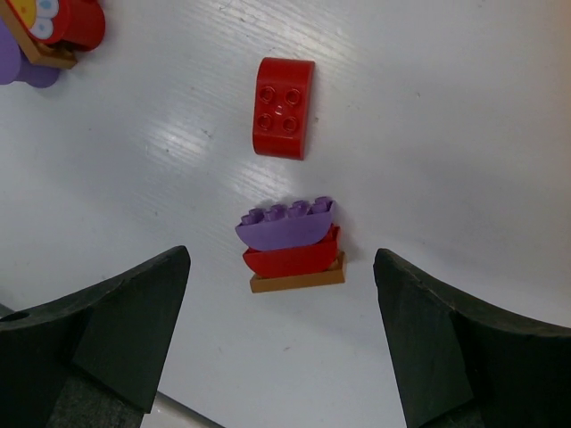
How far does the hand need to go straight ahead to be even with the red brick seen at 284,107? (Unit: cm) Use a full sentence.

The approach depth from the fingertips to the red brick seen at 284,107 is about 10.3 cm.

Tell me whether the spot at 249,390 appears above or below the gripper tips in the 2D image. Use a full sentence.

The spot at 249,390 appears below the gripper tips in the 2D image.

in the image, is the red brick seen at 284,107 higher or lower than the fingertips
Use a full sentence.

In the image, the red brick seen at 284,107 appears higher than the fingertips.

